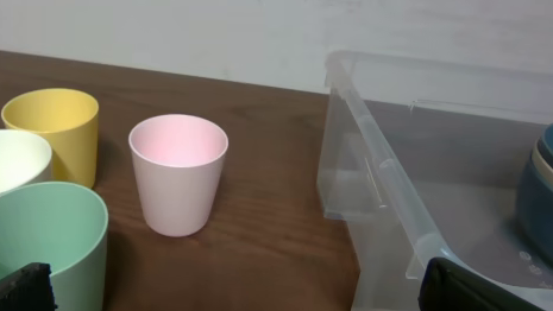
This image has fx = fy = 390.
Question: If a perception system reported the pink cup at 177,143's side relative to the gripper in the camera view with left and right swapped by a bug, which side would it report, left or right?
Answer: right

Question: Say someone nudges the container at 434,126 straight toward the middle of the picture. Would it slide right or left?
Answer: left

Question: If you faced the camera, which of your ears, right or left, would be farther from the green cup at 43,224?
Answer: left

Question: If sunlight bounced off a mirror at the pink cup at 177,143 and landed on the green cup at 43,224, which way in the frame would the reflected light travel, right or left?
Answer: left

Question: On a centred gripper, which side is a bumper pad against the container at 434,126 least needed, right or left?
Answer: left

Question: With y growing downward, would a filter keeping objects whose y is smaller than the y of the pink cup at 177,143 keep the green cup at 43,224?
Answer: no

